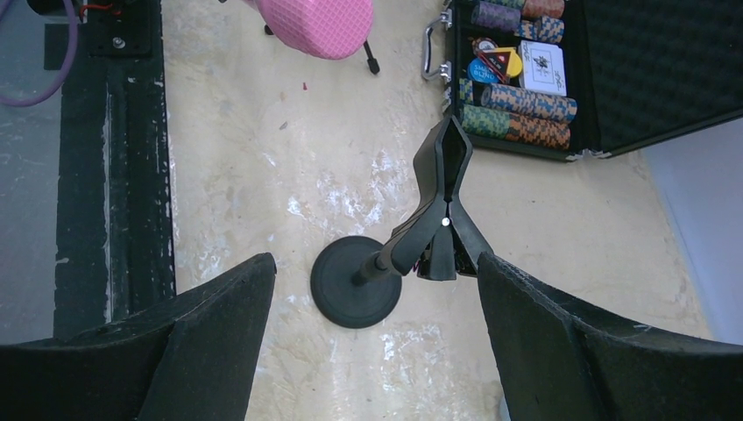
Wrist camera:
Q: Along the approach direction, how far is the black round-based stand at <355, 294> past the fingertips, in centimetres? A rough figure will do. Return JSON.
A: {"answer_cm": 16}
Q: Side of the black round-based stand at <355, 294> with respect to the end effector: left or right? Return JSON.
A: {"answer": "left"}
